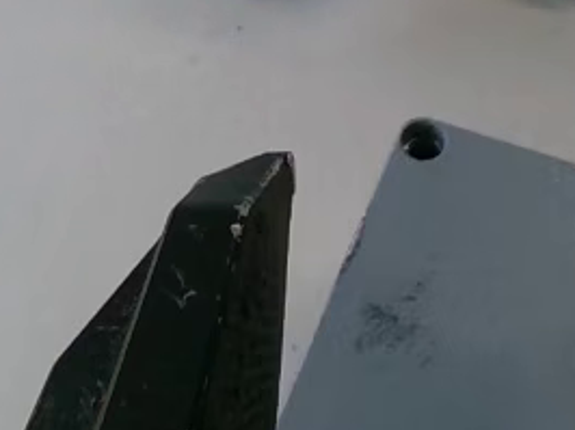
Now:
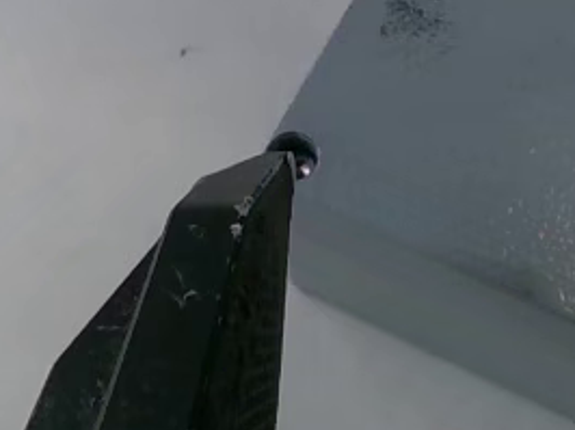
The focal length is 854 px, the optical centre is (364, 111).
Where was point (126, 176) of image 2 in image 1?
out of view
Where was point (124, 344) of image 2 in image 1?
on the gripper
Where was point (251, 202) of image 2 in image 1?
on the gripper
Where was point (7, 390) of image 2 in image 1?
out of view
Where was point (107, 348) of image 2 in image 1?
on the gripper
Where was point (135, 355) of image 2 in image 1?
on the gripper
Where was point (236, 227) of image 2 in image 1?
on the gripper
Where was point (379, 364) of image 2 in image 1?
out of view
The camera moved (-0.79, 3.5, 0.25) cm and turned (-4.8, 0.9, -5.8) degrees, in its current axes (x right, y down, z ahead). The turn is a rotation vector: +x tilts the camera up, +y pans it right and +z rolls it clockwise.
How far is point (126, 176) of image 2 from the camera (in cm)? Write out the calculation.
Same point in image 1: out of view, so can't triangulate
Depth ≈ 17.9 cm
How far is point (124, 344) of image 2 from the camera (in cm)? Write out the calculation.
Same point in image 1: it moves with the camera, so can't triangulate
Depth ≈ 6.4 cm
